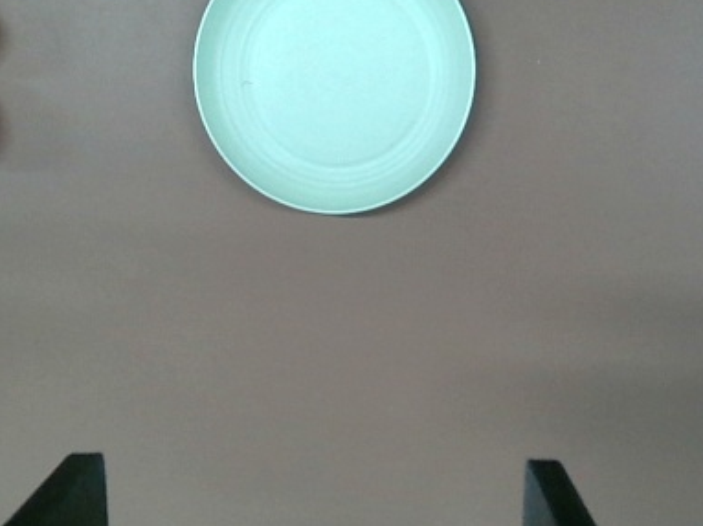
In this photo, of the spot at (256, 492) and the spot at (590, 41), the one closer to the camera is the spot at (590, 41).
From the viewpoint of this photo, the spot at (434, 422) is 64cm away.
Looking through the camera, the spot at (393, 334) is about 62cm away.
The estimated depth of the spot at (584, 345) from the camera is 61cm.
In camera coordinates, the spot at (593, 198) has a depth of 58cm.
In this image, the depth of the spot at (696, 87) is roughly 55cm.
